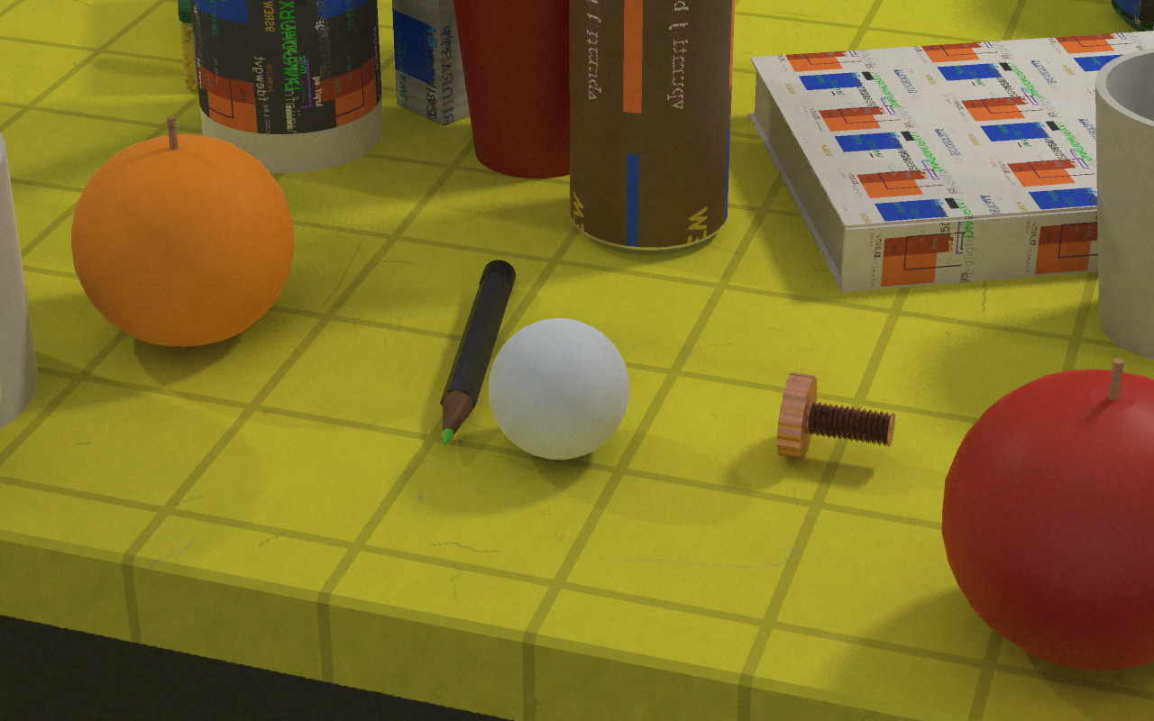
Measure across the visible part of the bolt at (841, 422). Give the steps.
Physical size ~ 3.2 cm
Opposite edges: (780, 413), (894, 430)
Apparent size = sqrt((894 - 780)**2 + (430 - 413)**2) = 115 px
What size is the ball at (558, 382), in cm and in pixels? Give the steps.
Physical size ~ 3.9 cm
Opposite edges: (558, 318), (558, 459)
Apparent size = 459 - 318 = 141 px
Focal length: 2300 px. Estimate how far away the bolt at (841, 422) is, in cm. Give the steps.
Depth = focal length * physical size / apparent size = 2300 * 3.2 / 115 = 64.0 cm
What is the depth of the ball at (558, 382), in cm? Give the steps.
Depth = focal length * physical size / apparent size = 2300 * 3.9 / 141 = 63.6 cm
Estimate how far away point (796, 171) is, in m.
0.80
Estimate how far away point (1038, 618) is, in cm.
54.4
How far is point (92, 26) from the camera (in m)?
0.93
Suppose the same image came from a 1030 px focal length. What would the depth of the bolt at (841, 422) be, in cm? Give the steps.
Depth = focal length * physical size / apparent size = 1030 * 3.2 / 115 = 28.7 cm
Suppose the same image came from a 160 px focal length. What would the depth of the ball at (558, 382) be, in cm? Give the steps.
Depth = focal length * physical size / apparent size = 160 * 3.9 / 141 = 4.4 cm
